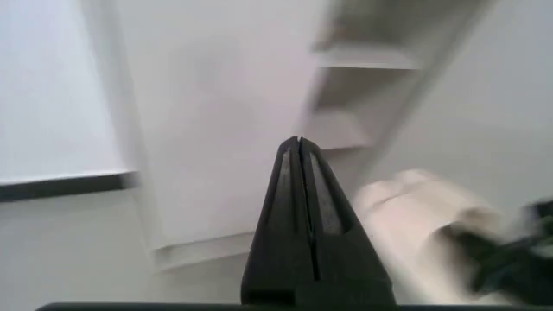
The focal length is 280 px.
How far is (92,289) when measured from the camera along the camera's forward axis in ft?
1.308

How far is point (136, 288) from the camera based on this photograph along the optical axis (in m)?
0.425

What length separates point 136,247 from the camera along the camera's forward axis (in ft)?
1.247

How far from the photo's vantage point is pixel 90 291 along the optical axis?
1.308 feet
